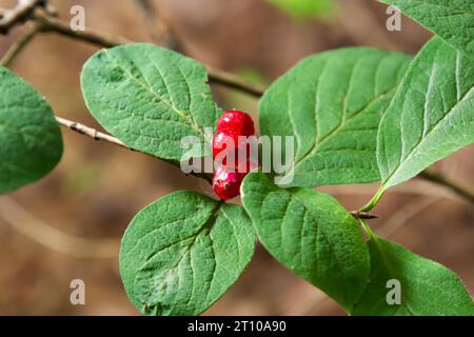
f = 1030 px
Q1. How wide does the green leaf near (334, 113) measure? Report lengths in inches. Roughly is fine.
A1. My estimate is 1 inch.

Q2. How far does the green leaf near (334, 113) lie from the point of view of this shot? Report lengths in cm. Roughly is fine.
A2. Somewhere near 22 centimetres.

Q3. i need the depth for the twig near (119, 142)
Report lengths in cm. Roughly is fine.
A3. Close to 20 centimetres.

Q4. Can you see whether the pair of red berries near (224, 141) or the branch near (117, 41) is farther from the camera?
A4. It's the branch.

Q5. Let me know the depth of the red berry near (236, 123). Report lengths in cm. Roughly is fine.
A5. That's 20 centimetres.

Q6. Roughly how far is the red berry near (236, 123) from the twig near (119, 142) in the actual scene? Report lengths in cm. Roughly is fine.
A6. They're about 2 centimetres apart.

